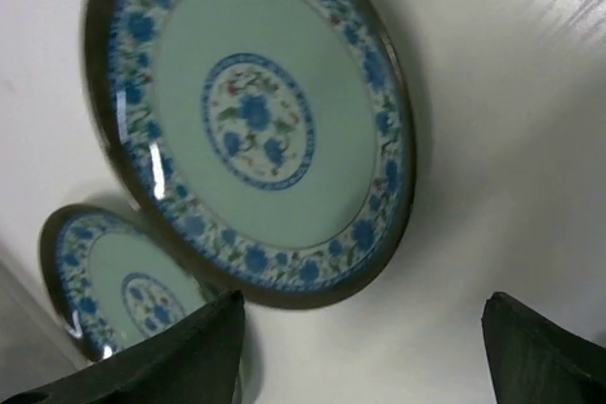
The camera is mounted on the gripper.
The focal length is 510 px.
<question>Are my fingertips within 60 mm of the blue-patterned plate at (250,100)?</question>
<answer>nope</answer>
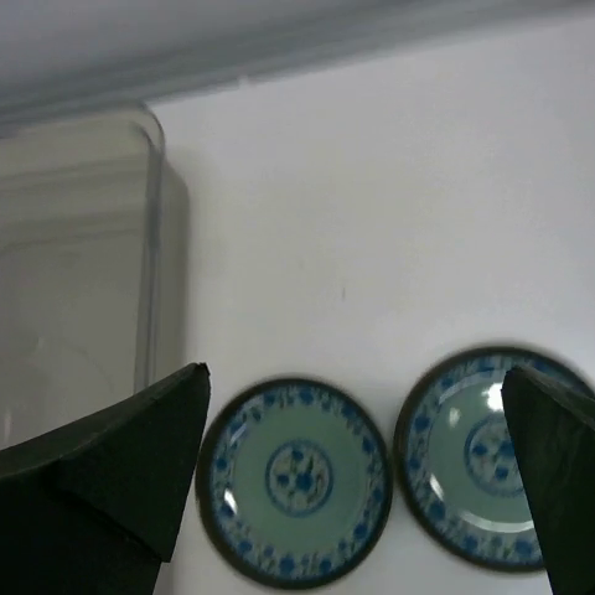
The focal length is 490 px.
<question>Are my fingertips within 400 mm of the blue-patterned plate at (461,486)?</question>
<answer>yep</answer>
